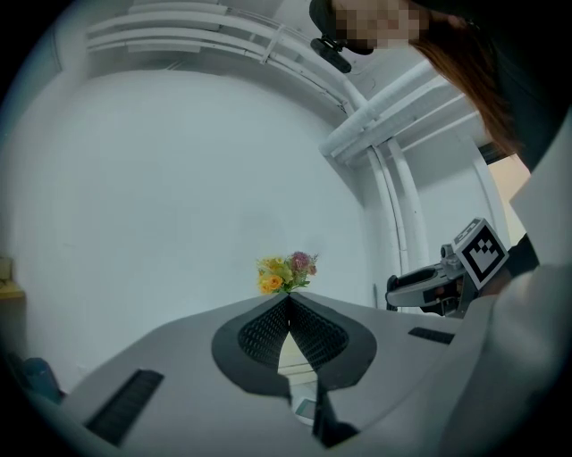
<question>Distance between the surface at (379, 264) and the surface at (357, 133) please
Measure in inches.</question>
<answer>44.7 inches</answer>
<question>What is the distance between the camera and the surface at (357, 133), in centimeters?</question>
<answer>85.4 centimeters</answer>
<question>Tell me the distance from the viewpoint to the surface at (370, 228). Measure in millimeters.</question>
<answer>1181 millimeters</answer>
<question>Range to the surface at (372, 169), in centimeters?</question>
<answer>120.3 centimeters</answer>
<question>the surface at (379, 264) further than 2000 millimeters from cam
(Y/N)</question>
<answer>N</answer>
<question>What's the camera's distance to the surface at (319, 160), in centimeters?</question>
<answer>104.9 centimeters</answer>
